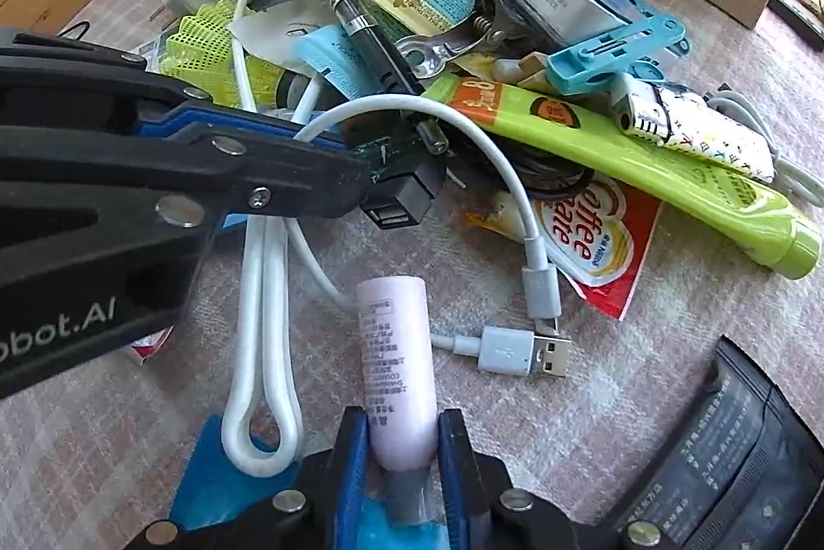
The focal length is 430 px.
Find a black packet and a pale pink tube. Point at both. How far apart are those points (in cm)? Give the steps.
Black packet: pixel (725, 463), depth ≈ 9.9 cm
Pale pink tube: pixel (395, 361), depth ≈ 11.3 cm
Difference across the image ≈ 10.9 cm
Depth difference = 11.3 − 9.9 = 1.4 cm
Total distance = √(difference across the image² + depth difference²) = √(10.9² + 1.4²) = 11.0 cm
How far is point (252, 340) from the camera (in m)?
0.117
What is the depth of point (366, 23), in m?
0.118
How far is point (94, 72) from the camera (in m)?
0.072
